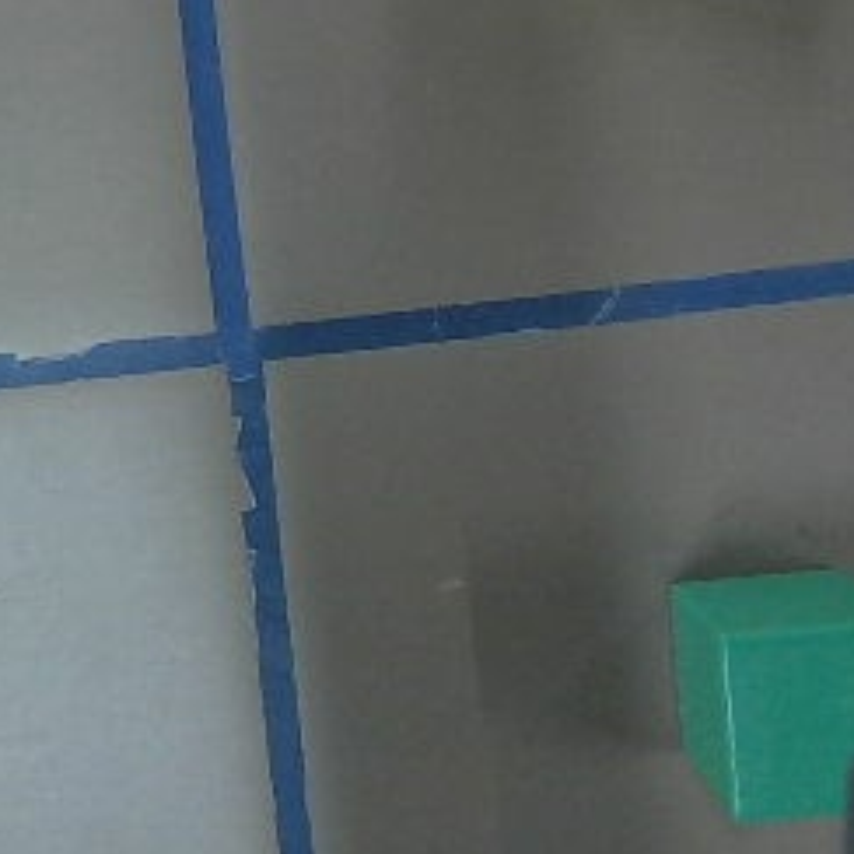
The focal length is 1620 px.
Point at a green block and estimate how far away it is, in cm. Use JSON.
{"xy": [799, 666], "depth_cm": 40.5}
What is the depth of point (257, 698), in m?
0.459
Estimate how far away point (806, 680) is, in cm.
40.5
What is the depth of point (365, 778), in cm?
45.9
